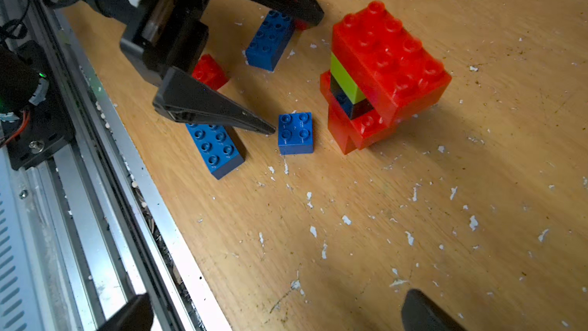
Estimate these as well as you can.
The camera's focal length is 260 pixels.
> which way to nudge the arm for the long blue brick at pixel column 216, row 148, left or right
Relative to my fingers, the long blue brick at pixel column 216, row 148 is on my left.
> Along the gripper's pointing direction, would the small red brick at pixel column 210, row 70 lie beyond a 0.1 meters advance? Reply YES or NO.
YES
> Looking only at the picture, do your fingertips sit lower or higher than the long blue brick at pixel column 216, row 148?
In the picture, the fingertips appear lower than the long blue brick at pixel column 216, row 148.
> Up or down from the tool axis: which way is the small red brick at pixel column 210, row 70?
In gripper coordinates, pointing straight at the small red brick at pixel column 210, row 70 requires the gripper to move up.
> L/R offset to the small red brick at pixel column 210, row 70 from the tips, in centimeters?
The sideways correction needed to align the end effector with the small red brick at pixel column 210, row 70 is 6.9 centimeters to the left.
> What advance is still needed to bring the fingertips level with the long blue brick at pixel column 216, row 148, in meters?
Looking down the gripper's axis, the fingertips are behind the long blue brick at pixel column 216, row 148 by 0.162 meters.
